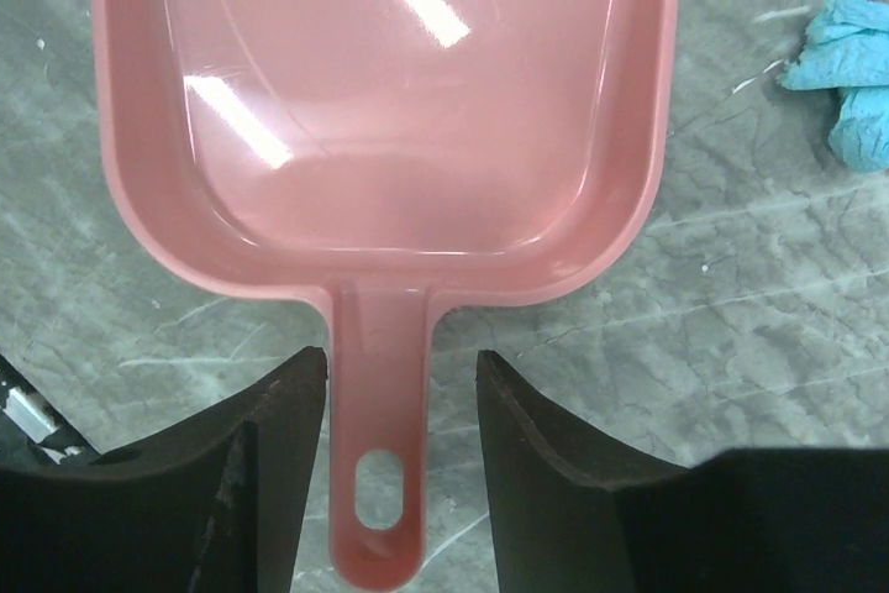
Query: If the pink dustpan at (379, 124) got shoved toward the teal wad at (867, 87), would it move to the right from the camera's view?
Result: Yes.
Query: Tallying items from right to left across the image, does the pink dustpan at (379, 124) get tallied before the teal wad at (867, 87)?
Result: No.
